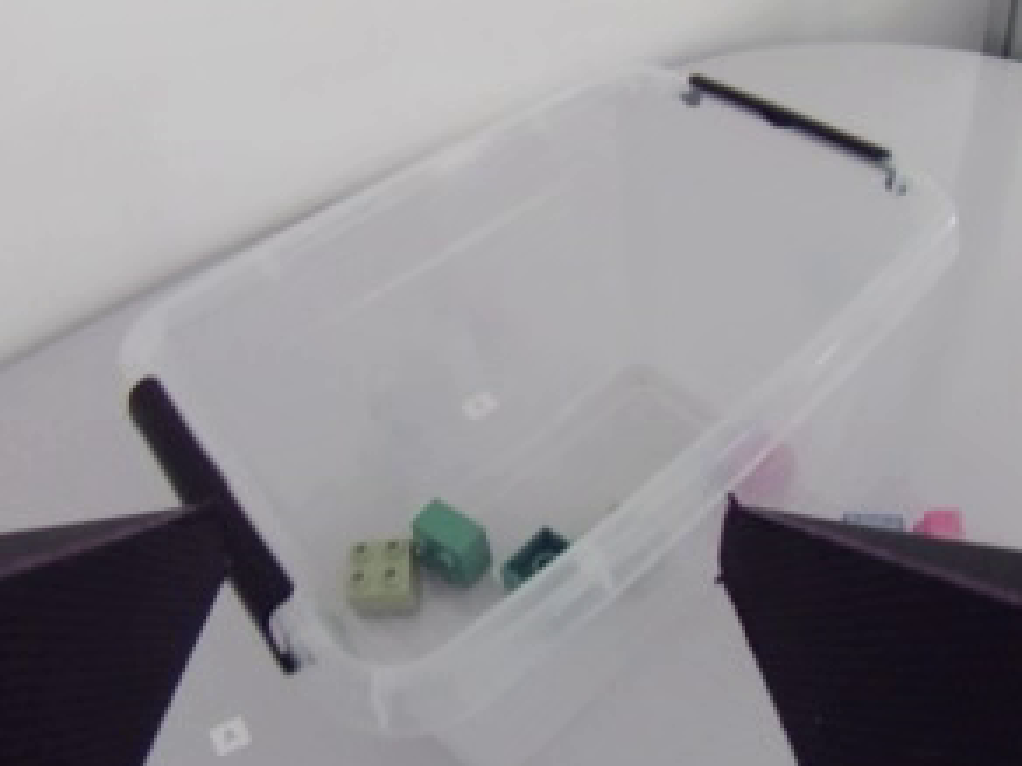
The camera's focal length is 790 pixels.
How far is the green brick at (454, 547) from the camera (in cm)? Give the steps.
Real size ≈ 4.2 cm
Endpoints: (420, 513), (482, 575)
Size in pixels = √((482 − 420)² + (575 − 513)²) = 88 px
Depth = focal length × real size / size in pixels = 790 × 4.2 / 88 = 37.7 cm
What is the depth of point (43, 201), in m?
0.525
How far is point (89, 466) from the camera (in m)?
0.470
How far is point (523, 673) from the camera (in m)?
0.177
